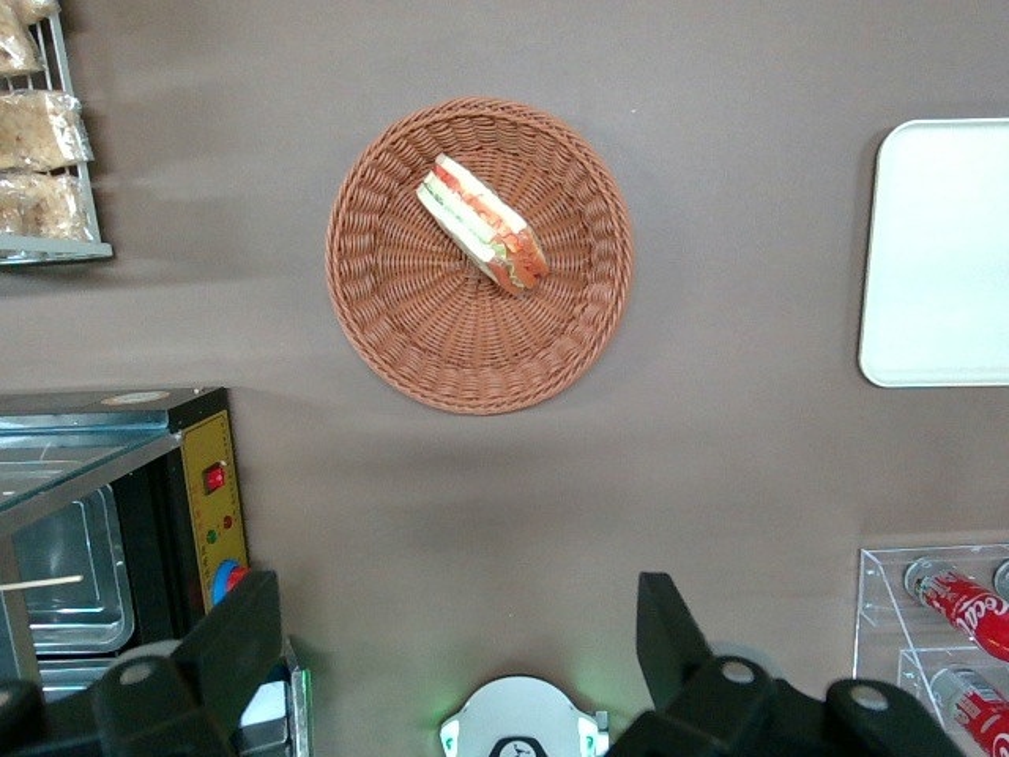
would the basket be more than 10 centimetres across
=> yep
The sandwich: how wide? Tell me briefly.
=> My estimate is 5.2 centimetres.
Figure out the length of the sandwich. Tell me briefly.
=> I make the sandwich about 14.8 centimetres.
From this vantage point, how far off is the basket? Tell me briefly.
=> Maybe 63.7 centimetres.
